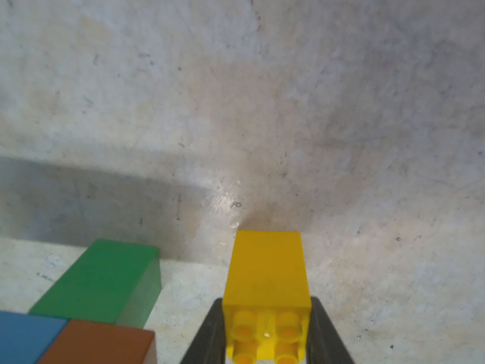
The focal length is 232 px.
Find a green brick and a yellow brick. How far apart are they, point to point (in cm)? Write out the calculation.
Green brick: pixel (103, 280), depth ≈ 10.4 cm
Yellow brick: pixel (266, 272), depth ≈ 9.5 cm
Gap in the image plane ≈ 7.4 cm
Depth gap = 10.4 − 9.5 = 0.9 cm
Total distance = √(gap in the image plane² + depth gap²) = √(7.4² + 0.9²) = 7.5 cm
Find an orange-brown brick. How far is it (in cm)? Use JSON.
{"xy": [100, 342], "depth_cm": 8.3}
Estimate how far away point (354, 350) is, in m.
0.15
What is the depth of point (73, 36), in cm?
8.2
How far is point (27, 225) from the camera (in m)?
0.12
